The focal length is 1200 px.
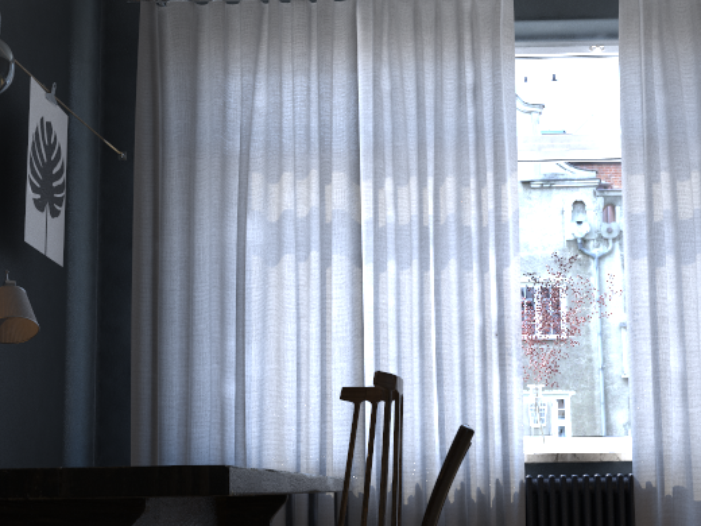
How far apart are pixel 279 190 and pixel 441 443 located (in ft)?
4.09

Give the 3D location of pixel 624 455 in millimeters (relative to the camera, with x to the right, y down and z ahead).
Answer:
(1130, 790, 4834)

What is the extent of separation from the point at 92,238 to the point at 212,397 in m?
0.88

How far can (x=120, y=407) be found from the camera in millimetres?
5079

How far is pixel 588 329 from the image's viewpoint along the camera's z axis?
5.21 metres

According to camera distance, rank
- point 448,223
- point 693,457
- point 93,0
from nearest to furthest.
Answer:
1. point 693,457
2. point 448,223
3. point 93,0

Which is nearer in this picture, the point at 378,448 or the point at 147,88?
the point at 378,448

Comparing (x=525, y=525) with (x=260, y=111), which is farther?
(x=260, y=111)

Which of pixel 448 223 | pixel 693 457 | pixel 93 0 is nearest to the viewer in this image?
pixel 693 457

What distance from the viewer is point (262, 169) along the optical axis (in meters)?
5.08

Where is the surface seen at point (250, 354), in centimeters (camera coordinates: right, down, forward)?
(-41, 38, 494)

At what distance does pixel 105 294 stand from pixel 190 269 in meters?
0.44

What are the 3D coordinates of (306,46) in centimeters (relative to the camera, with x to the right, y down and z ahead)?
(-18, -91, 514)

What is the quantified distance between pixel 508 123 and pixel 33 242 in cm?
203

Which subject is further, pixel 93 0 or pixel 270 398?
pixel 93 0

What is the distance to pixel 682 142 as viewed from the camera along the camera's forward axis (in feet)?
16.1

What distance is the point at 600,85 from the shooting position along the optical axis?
5.41 meters

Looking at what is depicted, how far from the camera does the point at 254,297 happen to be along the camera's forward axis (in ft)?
16.4

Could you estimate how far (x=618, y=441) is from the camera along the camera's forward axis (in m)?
5.08

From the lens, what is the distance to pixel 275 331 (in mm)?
4905

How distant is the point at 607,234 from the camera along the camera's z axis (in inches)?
208

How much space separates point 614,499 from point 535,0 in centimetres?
219

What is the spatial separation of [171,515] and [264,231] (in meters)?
3.06
